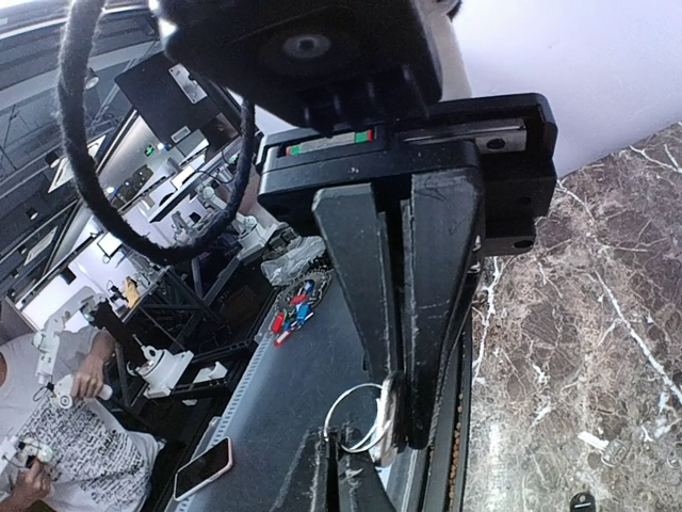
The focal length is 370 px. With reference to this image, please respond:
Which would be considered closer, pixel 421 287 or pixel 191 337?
pixel 421 287

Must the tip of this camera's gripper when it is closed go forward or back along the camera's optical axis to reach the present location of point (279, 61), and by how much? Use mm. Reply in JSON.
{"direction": "back", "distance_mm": 43}

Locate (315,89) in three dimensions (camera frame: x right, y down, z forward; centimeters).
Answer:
(-0.3, -3.0, 6.0)

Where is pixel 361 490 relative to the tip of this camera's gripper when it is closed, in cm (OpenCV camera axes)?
(0.6, -0.5, -3.1)

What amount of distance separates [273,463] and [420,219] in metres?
0.503

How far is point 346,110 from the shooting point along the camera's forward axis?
6.7cm

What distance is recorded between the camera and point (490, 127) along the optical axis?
0.099 meters

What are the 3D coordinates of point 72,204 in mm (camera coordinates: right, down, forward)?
(-3896, -792, 4544)

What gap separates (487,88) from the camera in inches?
21.61

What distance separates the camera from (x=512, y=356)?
0.376 m

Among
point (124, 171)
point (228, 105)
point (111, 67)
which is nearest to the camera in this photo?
point (228, 105)

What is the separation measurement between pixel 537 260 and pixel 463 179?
45.4 cm

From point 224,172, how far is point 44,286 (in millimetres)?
2761

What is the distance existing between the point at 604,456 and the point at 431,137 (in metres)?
0.315

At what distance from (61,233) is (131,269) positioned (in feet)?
8.025

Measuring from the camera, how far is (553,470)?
0.803ft

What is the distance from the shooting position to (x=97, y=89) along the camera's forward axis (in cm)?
332.6

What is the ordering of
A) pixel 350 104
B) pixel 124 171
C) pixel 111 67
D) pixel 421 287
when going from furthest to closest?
1. pixel 124 171
2. pixel 111 67
3. pixel 421 287
4. pixel 350 104

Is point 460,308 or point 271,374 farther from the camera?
point 271,374

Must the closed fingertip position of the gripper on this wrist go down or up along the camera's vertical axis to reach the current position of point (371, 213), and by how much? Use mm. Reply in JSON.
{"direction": "up", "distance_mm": 64}

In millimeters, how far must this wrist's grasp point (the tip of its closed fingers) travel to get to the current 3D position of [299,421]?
470

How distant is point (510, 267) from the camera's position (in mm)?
490

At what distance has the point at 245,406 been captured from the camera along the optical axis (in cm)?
64.0

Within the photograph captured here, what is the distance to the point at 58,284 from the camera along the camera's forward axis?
263.3 centimetres

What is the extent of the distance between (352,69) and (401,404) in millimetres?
82

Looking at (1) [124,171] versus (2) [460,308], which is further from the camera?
(1) [124,171]

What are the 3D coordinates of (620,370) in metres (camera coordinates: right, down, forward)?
(0.283, 0.111, 0.266)
